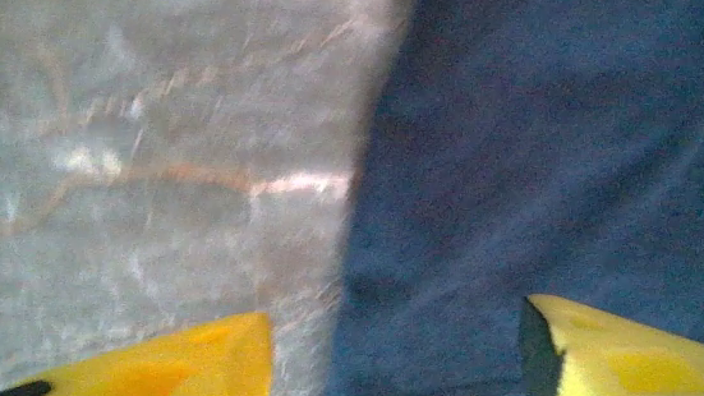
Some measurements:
Left or right: where is the cloth at pixel 588,127 relative to the jaws?
Answer:
right
How far does the arm still need to advance before the fingertips are even with the cloth at pixel 588,127? Report lengths in centimetres. Just the number.
Answer:
5.1
Need the vertical delta between the gripper's pointing axis and the cloth at pixel 588,127 in end-effector coordinates. Report lengths in centimetres.
Answer:
1.7 up
